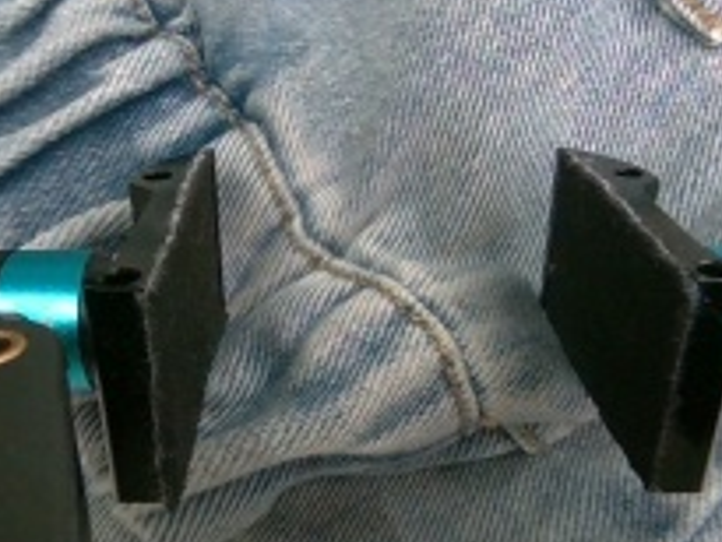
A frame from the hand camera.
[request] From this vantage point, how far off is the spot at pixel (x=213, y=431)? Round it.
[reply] 4 inches
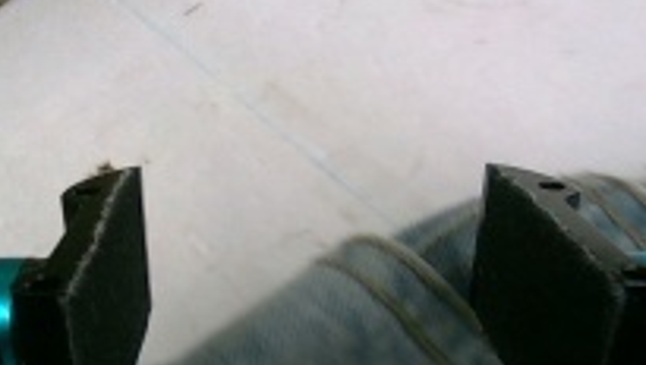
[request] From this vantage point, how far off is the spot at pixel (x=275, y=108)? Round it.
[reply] 7 inches
